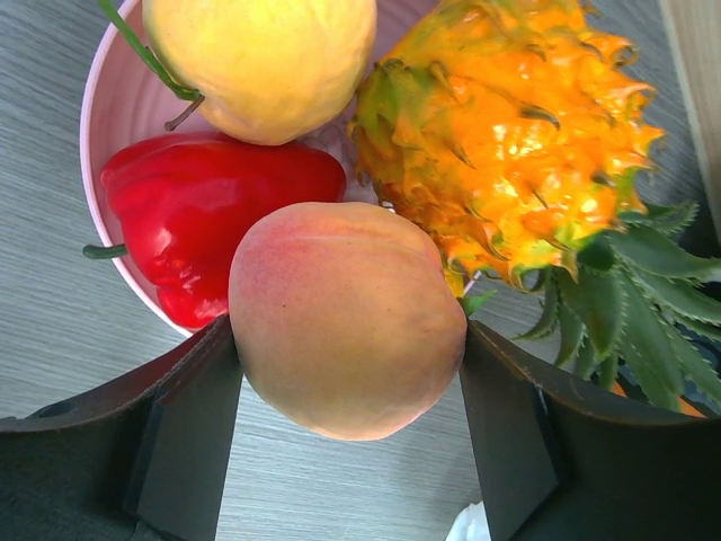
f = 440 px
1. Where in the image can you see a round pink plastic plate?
(104, 124)
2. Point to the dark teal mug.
Not in this picture
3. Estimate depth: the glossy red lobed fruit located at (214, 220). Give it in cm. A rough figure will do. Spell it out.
Fifteen centimetres
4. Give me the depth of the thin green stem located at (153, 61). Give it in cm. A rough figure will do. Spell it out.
Fourteen centimetres
